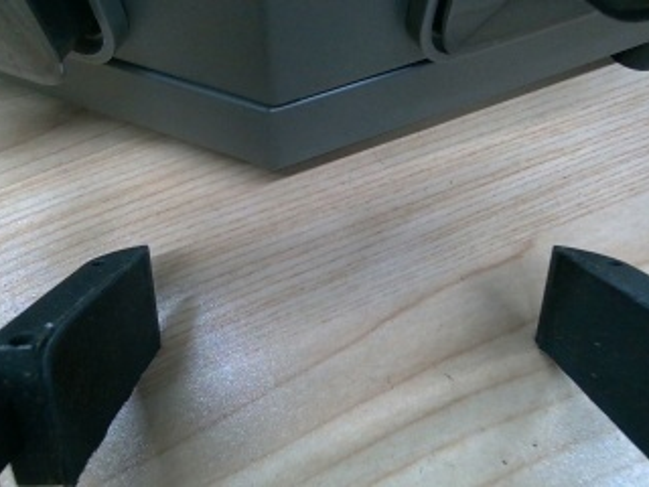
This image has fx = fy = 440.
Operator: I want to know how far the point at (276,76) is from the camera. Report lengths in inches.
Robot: About 3.3 inches.
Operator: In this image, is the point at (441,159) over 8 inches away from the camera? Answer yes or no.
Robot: No.
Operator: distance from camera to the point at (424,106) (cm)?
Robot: About 11.1 centimeters.
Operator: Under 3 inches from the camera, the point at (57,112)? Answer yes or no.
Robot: No.
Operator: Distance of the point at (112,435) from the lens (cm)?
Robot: About 8.9 centimeters.
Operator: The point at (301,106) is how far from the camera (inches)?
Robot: About 3.6 inches.
